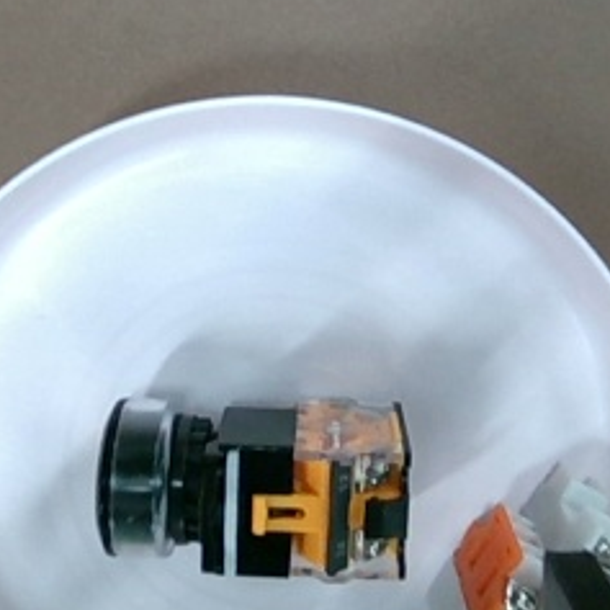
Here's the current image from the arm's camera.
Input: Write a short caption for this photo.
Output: Electrical switch parts on a white plate
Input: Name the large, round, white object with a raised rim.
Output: A plate
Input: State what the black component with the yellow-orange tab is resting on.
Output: A round white plate
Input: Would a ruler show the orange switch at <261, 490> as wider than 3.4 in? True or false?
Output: false
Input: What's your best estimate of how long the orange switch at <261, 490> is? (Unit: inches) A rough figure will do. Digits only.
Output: 3
